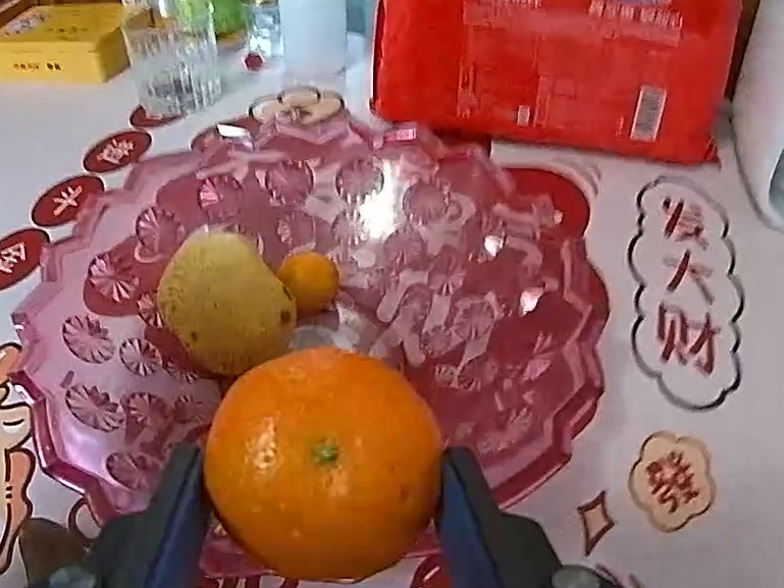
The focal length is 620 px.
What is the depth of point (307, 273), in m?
0.34
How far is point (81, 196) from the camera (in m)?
0.45
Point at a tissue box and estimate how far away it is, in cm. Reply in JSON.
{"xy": [61, 42], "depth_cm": 56.5}
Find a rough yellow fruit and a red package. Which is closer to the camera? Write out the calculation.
Rough yellow fruit: at (219, 300), depth ≈ 28.4 cm
Red package: at (485, 42), depth ≈ 41.1 cm
Depths: 28.4 < 41.1
Closer: rough yellow fruit
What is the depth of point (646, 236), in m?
0.40
